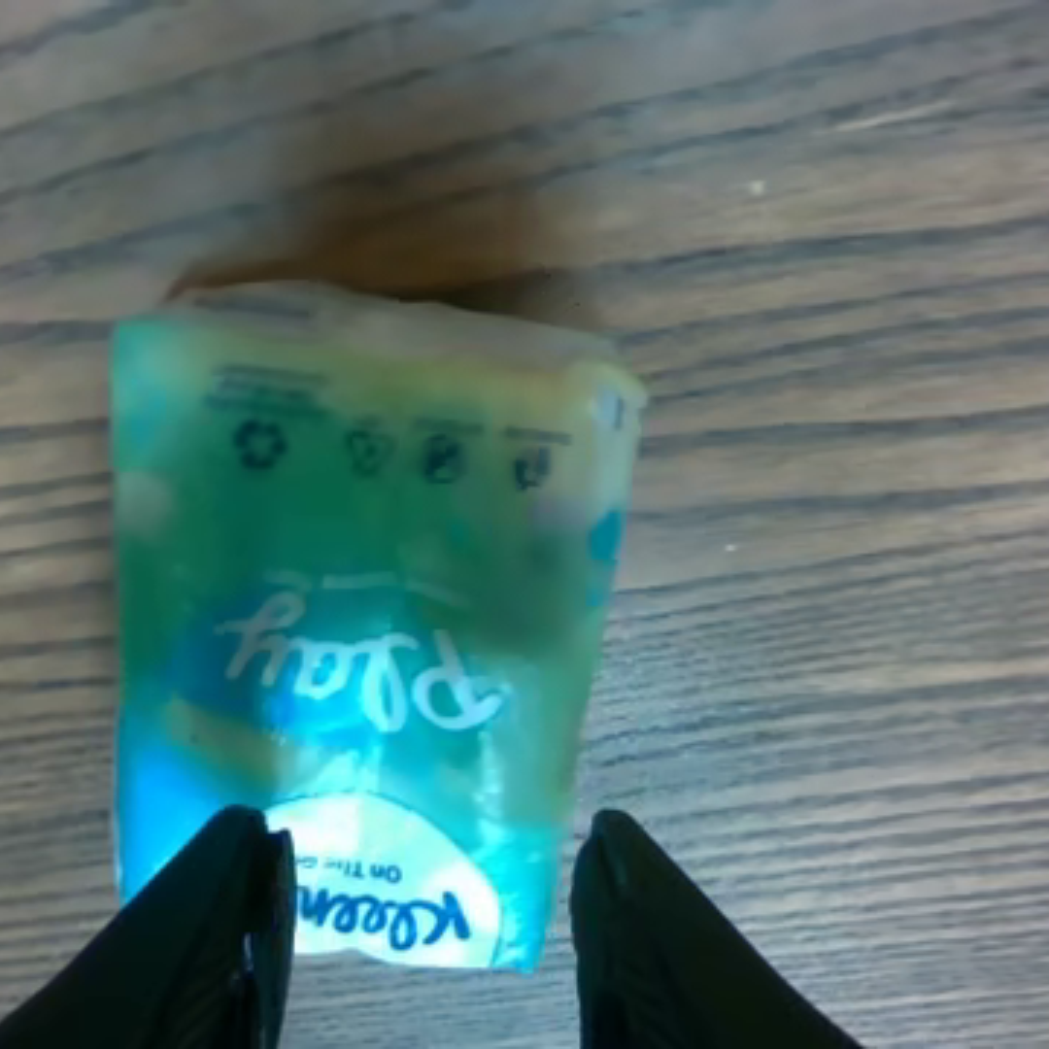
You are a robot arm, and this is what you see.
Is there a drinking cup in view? No, there is no drinking cup in view.
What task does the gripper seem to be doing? It seems to be picking up or putting down a small plastic pack on a wood-grain surface.
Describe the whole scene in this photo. A small blue-green plastic pack with white lettering lies upside down to the camera on a grey-brown wood-grain surface. Two dark gripper fingers reach in from the bottom edge, with one overlapping the lower left part of the pack.
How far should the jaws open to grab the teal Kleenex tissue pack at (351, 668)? 51 millimeters.
